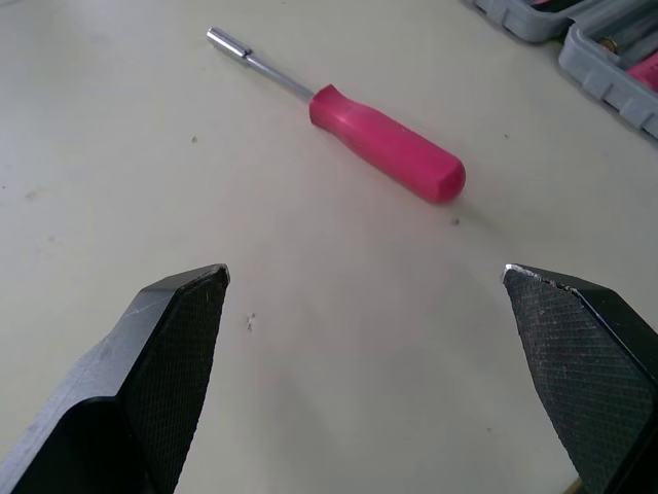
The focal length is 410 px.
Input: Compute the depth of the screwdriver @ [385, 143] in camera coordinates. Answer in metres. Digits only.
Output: 0.192
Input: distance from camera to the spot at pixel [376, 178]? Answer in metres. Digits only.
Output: 0.198
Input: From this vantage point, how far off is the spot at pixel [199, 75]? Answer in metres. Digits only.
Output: 0.232
